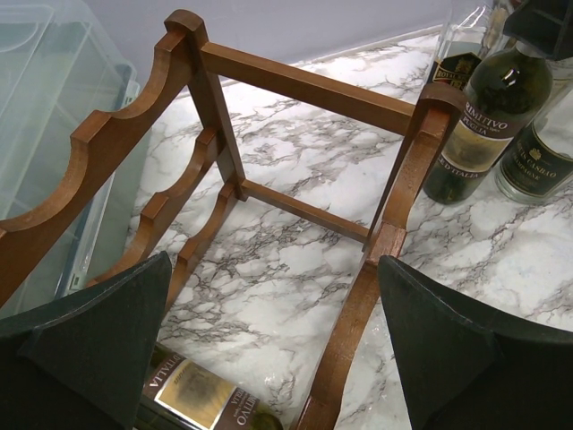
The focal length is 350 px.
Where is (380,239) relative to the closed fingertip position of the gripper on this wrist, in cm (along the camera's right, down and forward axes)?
(5.5, -0.8, 3.9)

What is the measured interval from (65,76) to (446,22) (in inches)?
16.29

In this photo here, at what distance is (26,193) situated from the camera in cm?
29.9

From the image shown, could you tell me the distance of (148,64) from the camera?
0.555 metres

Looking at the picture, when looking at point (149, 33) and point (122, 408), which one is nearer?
point (122, 408)

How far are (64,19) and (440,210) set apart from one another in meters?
0.513

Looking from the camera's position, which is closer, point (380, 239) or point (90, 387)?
point (90, 387)

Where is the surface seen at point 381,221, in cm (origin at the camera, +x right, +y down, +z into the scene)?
(5.1, 0.1, 19.5)

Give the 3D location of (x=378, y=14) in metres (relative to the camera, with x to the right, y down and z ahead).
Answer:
(0.158, -0.363, 0.617)

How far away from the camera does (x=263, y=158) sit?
1.766 feet

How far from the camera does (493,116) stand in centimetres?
33.9

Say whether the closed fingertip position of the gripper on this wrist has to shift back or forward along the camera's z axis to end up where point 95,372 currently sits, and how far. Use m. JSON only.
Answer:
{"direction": "back", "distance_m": 0.057}

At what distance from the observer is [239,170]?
1.460 ft

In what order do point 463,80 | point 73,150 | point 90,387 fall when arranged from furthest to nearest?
1. point 463,80
2. point 73,150
3. point 90,387

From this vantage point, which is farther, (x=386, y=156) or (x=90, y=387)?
(x=386, y=156)

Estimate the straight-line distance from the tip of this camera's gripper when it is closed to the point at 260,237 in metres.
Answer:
0.330

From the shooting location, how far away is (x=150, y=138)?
1.857 feet

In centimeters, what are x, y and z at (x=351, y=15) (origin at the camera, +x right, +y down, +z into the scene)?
(10.7, -35.1, 60.1)

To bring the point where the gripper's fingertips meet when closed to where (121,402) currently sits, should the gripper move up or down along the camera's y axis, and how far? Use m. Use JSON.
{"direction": "down", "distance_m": 0.037}

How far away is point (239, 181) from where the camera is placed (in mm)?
459

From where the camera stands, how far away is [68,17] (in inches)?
15.24

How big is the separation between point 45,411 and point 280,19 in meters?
0.613

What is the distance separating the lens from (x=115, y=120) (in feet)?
0.779

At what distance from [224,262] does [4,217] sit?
241 millimetres

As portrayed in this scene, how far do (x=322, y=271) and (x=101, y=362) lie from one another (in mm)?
370

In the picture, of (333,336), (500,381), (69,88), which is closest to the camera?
(500,381)

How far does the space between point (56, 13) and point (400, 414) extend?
1.895 feet
